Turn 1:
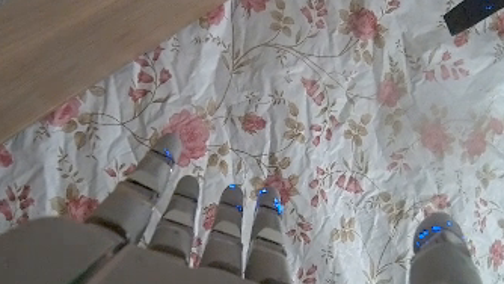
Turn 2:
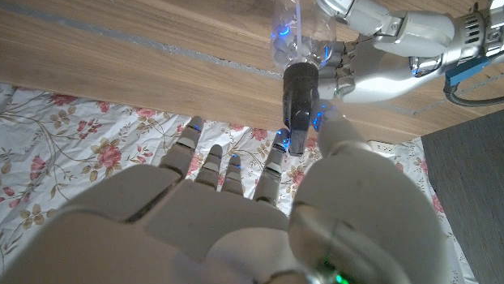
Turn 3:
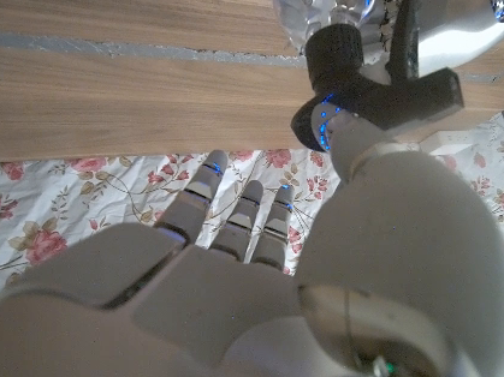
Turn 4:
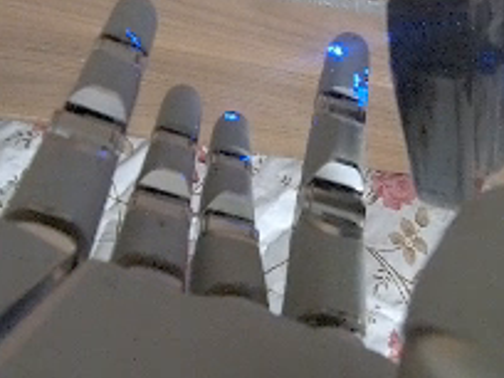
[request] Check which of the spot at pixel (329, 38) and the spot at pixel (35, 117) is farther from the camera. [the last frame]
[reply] The spot at pixel (35, 117).
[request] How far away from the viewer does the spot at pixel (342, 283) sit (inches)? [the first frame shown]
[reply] 23.0 in.
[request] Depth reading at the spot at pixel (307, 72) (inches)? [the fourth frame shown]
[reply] 18.7 in.
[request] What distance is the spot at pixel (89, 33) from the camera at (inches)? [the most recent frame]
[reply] 17.8 in.
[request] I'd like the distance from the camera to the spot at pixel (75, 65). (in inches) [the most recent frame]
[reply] 19.4 in.
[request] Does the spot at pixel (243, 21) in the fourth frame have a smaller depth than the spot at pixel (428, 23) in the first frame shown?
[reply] Yep.
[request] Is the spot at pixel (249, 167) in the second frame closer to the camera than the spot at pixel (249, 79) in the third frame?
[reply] Nope.
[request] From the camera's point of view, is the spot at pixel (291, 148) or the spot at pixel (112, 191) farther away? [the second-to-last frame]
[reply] The spot at pixel (291, 148).
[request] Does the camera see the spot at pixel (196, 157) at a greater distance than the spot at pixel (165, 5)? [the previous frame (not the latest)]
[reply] Yep.
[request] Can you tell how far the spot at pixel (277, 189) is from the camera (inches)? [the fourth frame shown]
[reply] 24.5 in.
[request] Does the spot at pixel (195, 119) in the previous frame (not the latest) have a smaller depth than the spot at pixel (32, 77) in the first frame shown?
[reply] Nope.
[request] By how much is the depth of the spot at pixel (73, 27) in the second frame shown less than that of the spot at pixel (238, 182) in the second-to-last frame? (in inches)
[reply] 10.9 in.
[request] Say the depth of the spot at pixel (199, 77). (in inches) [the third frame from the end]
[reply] 16.8 in.
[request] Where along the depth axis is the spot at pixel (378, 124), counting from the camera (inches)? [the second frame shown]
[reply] 24.4 in.
